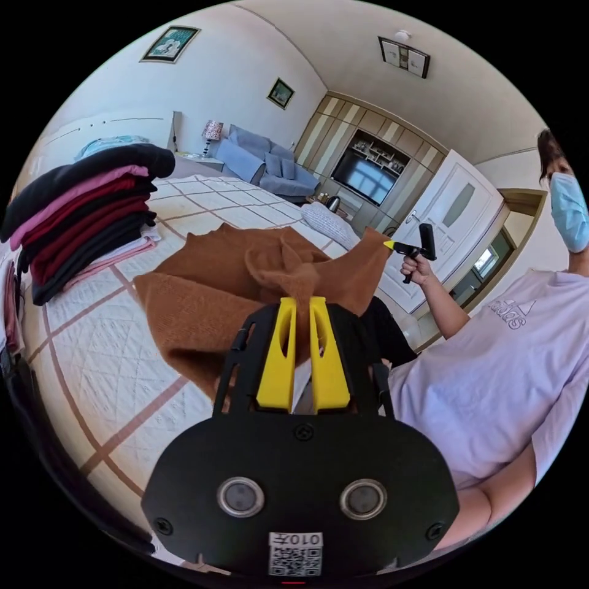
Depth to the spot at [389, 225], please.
354.3cm
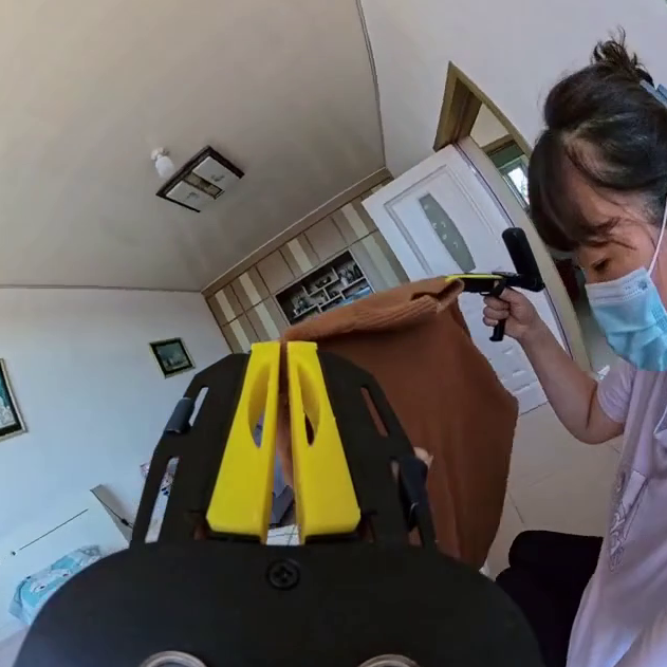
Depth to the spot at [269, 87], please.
180.7cm
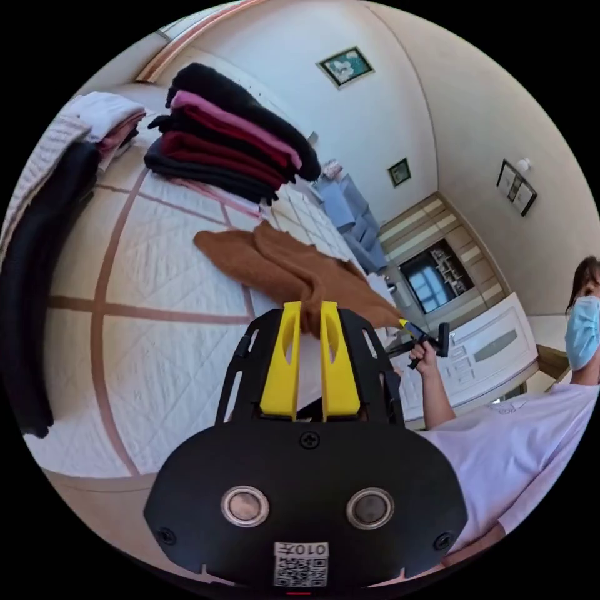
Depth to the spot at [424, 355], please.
46.5cm
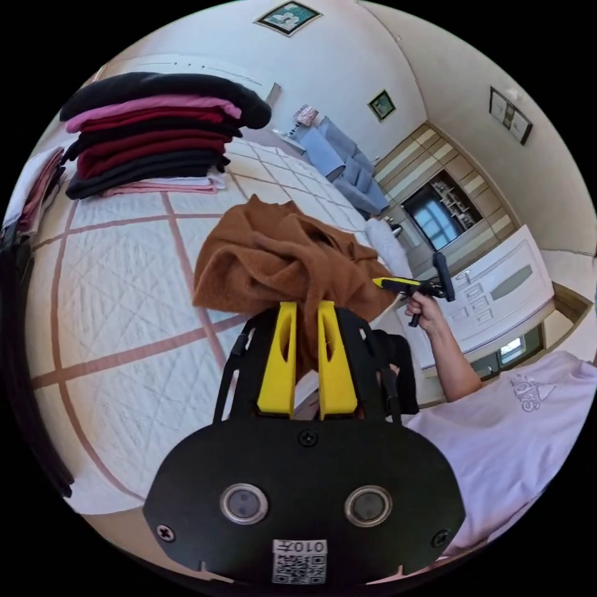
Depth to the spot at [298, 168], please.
86.1cm
